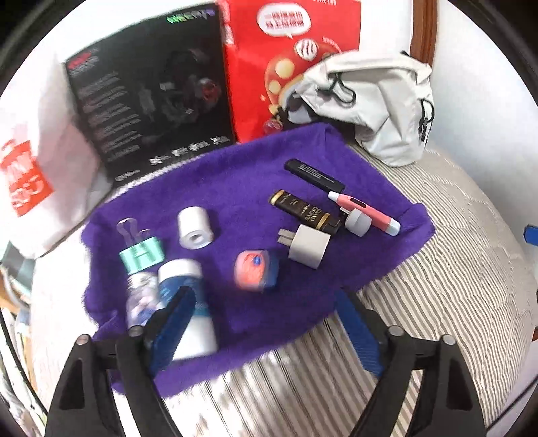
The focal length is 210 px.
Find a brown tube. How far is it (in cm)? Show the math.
Pixel: (304, 212)
Edges: (271, 196), (338, 228)
Apparent span = √((338 - 271)² + (228 - 196)²) = 74 px
Physical span ≈ 7.7 cm
Depth = focal length × physical span / apparent span = 210 × 7.7 / 74 = 21.9 cm
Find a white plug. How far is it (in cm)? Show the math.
Pixel: (307, 245)
Edges: (294, 260), (308, 226)
Apparent span = √((308 - 294)² + (260 - 226)²) = 37 px
Physical span ≈ 3.2 cm
Depth = focal length × physical span / apparent span = 210 × 3.2 / 37 = 18.2 cm
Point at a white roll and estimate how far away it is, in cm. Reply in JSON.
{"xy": [196, 228], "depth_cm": 17.9}
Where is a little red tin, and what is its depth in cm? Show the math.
Pixel: (256, 274)
Edges: (233, 271), (278, 271)
Apparent span = 278 - 233 = 45 px
Physical span ≈ 3.6 cm
Depth = focal length × physical span / apparent span = 210 × 3.6 / 45 = 16.8 cm
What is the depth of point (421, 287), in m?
0.165
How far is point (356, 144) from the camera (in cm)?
30.6
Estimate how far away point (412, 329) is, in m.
0.142
